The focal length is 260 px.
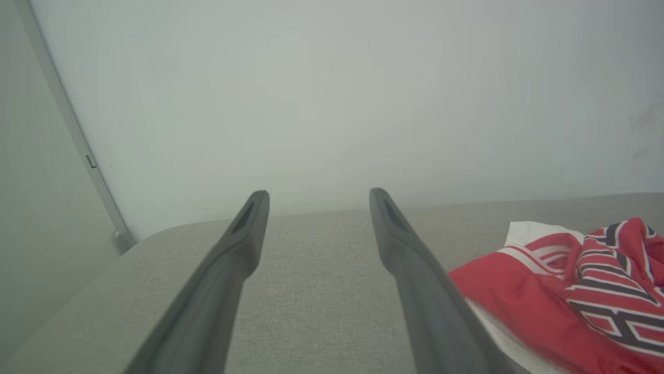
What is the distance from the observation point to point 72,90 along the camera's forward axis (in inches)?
23.49

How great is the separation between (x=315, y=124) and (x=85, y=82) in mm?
577

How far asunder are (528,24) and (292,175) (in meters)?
0.62

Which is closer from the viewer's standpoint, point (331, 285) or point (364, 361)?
point (364, 361)

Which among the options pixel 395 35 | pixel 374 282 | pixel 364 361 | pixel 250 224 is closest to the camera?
pixel 250 224

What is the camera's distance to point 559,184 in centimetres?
62.8

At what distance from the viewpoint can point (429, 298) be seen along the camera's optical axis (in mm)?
61

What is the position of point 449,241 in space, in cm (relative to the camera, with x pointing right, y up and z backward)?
(17.0, -9.1, -36.4)

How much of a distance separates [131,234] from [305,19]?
0.79 m

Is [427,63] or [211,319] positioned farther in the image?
[427,63]

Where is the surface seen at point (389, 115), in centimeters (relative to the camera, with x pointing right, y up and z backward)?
(13.4, 14.8, -58.7)

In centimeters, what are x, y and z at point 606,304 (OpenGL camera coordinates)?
(18.9, -8.7, -16.2)

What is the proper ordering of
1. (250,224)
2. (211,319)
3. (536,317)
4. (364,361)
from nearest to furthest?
(211,319), (250,224), (536,317), (364,361)

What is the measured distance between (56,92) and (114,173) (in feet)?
0.76

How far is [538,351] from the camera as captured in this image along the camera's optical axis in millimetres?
186

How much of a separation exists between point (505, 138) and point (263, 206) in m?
0.67

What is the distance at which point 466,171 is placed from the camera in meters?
0.63

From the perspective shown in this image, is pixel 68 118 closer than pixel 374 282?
No

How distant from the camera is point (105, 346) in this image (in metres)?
0.26

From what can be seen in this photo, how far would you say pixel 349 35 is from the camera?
53.4 centimetres

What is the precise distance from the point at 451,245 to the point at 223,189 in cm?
56.8

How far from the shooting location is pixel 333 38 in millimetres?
538

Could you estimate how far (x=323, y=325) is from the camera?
0.845 ft
